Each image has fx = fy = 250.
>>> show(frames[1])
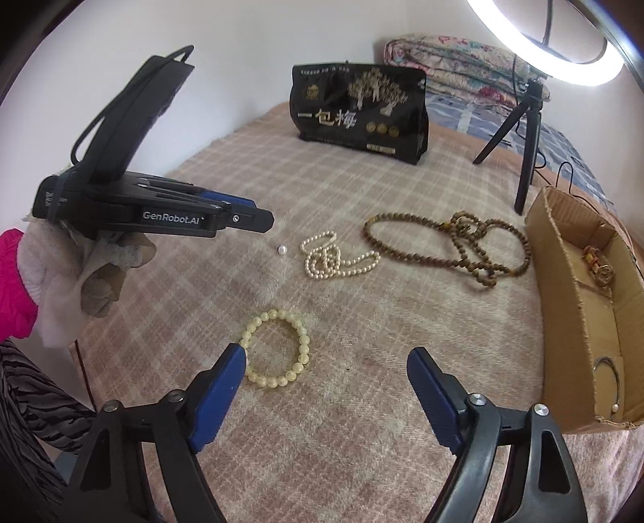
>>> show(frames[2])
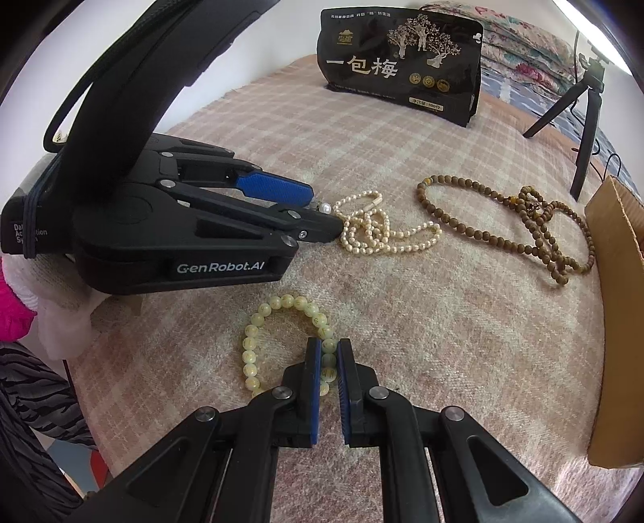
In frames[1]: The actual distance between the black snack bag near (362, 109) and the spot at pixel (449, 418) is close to 39.7cm.
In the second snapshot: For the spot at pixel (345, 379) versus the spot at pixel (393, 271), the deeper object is the spot at pixel (393, 271).
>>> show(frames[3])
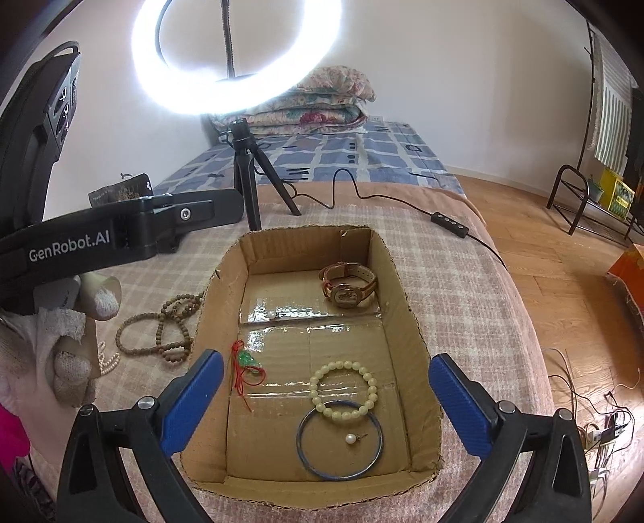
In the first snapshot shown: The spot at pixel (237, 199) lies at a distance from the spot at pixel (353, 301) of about 12.8cm.
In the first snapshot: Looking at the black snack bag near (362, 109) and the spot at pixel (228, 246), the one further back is the black snack bag near (362, 109).
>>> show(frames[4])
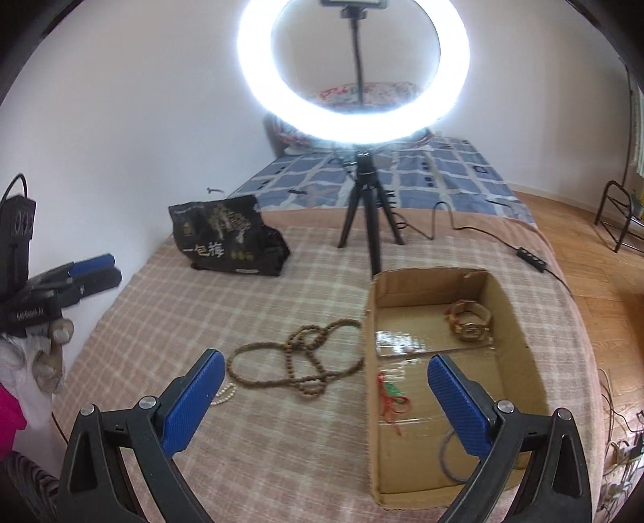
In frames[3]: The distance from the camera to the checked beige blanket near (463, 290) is 28.0cm.
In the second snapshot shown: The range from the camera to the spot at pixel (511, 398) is 9.6cm.
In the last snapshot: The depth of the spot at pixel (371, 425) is 18.3cm.
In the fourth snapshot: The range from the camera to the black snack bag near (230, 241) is 41.9cm.
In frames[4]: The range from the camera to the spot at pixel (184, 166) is 63.8cm.
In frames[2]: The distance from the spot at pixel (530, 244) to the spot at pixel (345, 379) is 17.2cm.
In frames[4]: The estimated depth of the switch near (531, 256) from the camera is 34.4cm.
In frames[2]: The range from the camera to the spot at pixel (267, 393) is 7.6cm.
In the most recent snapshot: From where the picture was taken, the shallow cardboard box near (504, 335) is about 23.2cm away.
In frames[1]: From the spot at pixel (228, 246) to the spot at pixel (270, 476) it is 22.1cm.
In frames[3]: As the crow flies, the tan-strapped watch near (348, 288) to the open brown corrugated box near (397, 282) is 5.3cm.
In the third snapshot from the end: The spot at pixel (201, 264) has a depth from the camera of 7.0cm.
